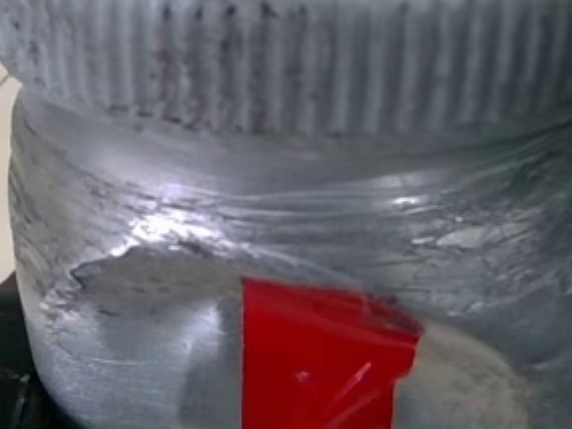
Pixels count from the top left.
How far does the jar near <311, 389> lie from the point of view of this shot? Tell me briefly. The z-distance from the camera to the jar near <311, 389> is 57 mm.
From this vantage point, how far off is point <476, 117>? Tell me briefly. In camera coordinates, point <476, 117> has a depth of 52 mm.
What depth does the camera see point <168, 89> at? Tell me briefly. The camera sees point <168, 89> at a depth of 50 mm.
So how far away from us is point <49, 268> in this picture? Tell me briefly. In camera coordinates, point <49, 268> has a depth of 60 mm.
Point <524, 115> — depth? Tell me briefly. The distance from the camera to point <524, 115> is 53 mm.
